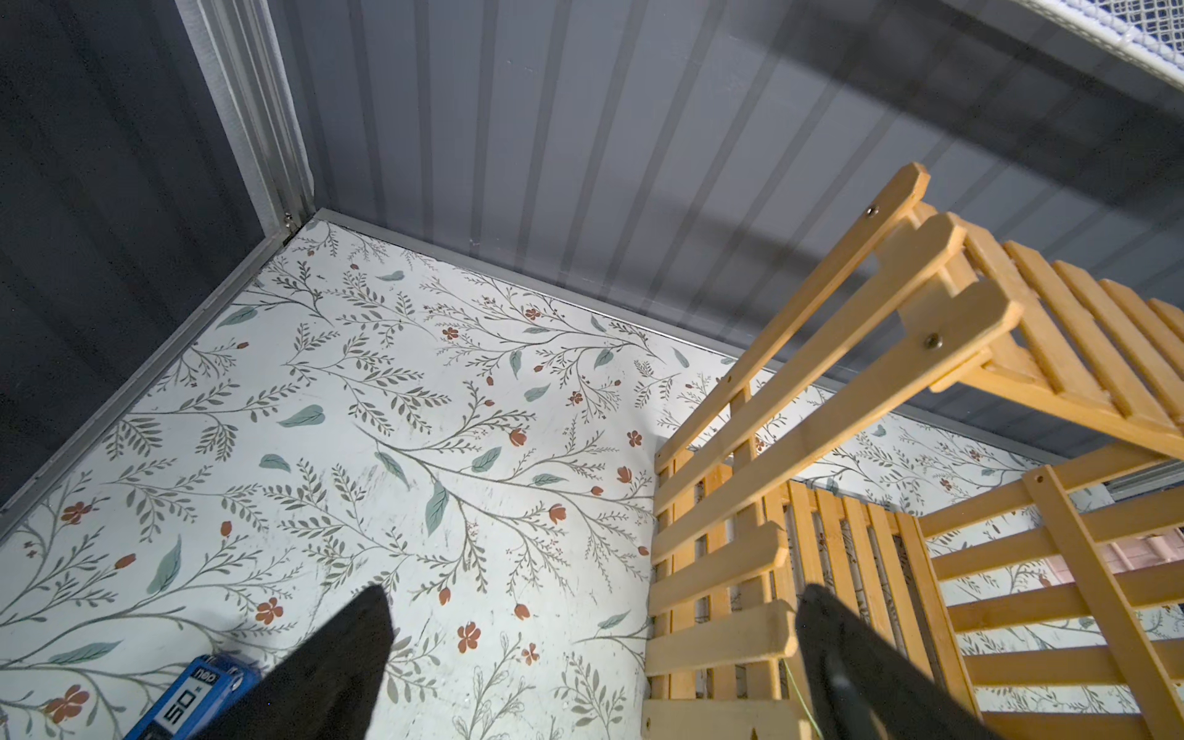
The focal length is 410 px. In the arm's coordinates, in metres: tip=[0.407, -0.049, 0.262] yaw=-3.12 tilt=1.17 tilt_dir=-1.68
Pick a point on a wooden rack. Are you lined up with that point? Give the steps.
Wooden rack: pixel (1042, 368)
Spot straight below the gripper: (487, 685)
Gap right in the image ≈ 0.165 m
Gap up in the image ≈ 0.075 m
Image right, in the arm's axes = (cos(yaw), sin(yaw)) = (cos(-3.12), sin(-3.12)) = (-1.000, -0.022)
Image up, in the arm's axes = (-sin(yaw), cos(yaw)) = (0.022, -1.000)
Move = gap right * image right + gap up * image up = 0.165 * (-1.000, -0.022) + 0.075 * (0.022, -1.000) = (-0.163, -0.079) m
Target = tip + move = (0.407, -0.049) + (-0.163, -0.079) = (0.244, -0.128) m
Distance to move = sqrt((-0.163)^2 + (-0.079)^2) = 0.181 m
Lined up (within 0.02 m)? 0.181 >= 0.02, so no
